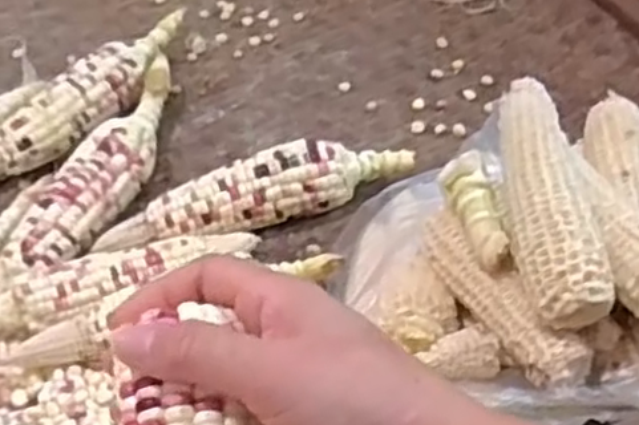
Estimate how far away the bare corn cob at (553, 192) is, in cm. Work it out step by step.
Edge pixels: (511, 83), (591, 325)
Real span ≈ 12.0 cm
Span in pixels = √((591 - 511)² + (325 - 83)²) = 255 px
Focal length ≈ 870 px
Depth = focal length · real span / span in pixels = 870 · 12.0 / 255 = 40.9 cm
